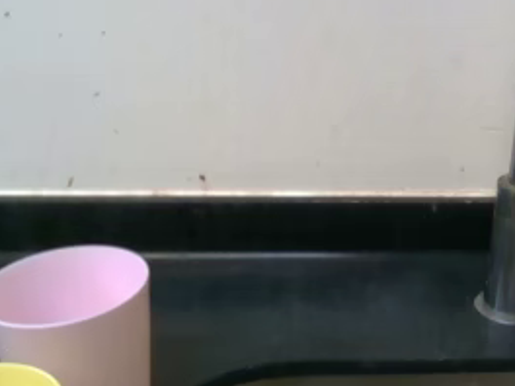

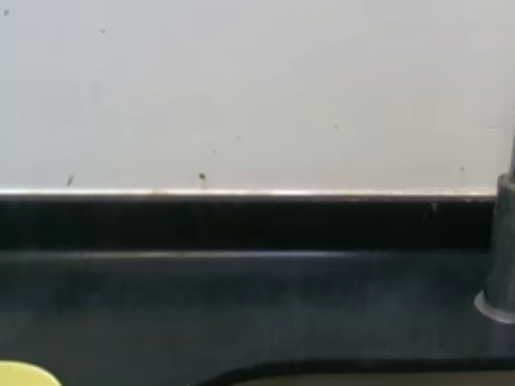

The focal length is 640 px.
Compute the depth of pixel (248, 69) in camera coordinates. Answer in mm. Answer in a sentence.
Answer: From the look of it, pixel (248, 69) is 414 mm from the camera.
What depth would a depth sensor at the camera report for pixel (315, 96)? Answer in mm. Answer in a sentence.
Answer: Pixel (315, 96) sits 414 mm from the camera.
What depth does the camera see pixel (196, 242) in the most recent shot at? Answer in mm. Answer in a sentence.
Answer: The scene depth at pixel (196, 242) in the most recent shot is 447 mm.
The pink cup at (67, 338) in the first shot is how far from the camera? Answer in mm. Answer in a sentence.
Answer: In camera coordinates, the pink cup at (67, 338) in the first shot has a depth of 274 mm.
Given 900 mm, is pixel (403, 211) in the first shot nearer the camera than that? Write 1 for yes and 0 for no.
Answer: 1
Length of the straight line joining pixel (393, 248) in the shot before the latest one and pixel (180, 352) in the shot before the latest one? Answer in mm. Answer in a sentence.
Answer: A straight line from pixel (393, 248) in the shot before the latest one to pixel (180, 352) in the shot before the latest one would be 160 mm long.
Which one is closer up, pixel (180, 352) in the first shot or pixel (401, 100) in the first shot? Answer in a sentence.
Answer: Looking at pixel (180, 352) in the first shot and pixel (401, 100) in the first shot, what sits nearer the lens is pixel (180, 352) in the first shot.
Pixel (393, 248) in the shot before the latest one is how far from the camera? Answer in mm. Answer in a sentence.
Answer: The estimated depth of pixel (393, 248) in the shot before the latest one from the camera is 427 mm.
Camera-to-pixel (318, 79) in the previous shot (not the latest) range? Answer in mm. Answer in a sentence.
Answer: The range from the camera to pixel (318, 79) in the previous shot (not the latest) is 410 mm.
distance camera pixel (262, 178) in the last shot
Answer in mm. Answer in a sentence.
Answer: The distance between the lens and pixel (262, 178) in the last shot is 439 mm.
